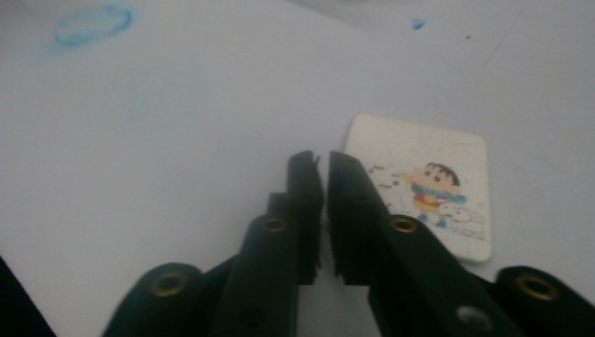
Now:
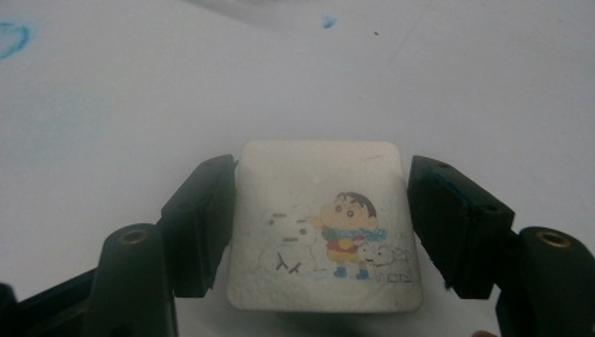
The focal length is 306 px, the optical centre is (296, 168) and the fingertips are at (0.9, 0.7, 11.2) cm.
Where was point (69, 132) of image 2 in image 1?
[169, 103]
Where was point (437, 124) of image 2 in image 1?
[533, 124]
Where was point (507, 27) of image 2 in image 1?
out of view
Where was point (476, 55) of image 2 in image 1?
[575, 62]
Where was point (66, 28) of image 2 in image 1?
[165, 13]
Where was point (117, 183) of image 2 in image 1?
[214, 153]
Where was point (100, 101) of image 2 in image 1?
[198, 79]
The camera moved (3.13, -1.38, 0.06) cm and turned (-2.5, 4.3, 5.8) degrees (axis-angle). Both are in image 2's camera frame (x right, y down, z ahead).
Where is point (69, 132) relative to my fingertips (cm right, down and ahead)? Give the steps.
Same point in image 1: (169, 103)
Lens distortion: small
Corrected for the turn = (169, 103) rotated by (2.5, -4.3, -5.8) degrees = (133, 101)
Shift in x = 133 - 69 = 64 px
Pixels from centre = 133 - 296 = -163 px
Depth = (focal length * move right - pixels from centre * move ahead) / shift = (306 * 3.13 - (-163) * 0.06) / 64 = (957.78 - (-9.78)) / 64 = 967.56 / 64 = 15.1 cm
Right of the camera = (x - centre x) * depth / focal length = (69 - 296) * 15.1 / 306 = -11.2 cm
Down from the camera = (y - centre y) * depth / focal length = (132 - 168) * 15.1 / 306 = -1.8 cm
Offset = (right, down, depth) - fingertips = (-11.2, -1.8, 15.1) - (0.9, 0.7, 11.2) = (-12.1, -2.5, 3.9) cm
Between the fingers? no
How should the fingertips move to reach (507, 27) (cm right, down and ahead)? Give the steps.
Same point in image 1: out of view, so can't triangulate
Depth ~ 18.2 cm
Right of the camera ~ 12.7 cm
Down from the camera ~ -8.5 cm
Offset = (right, down, depth) - fingertips = (12.7, -8.5, 18.2) - (0.9, 0.7, 11.2) = (11.8, -9.2, 7.0) cm
Between the fingers? no
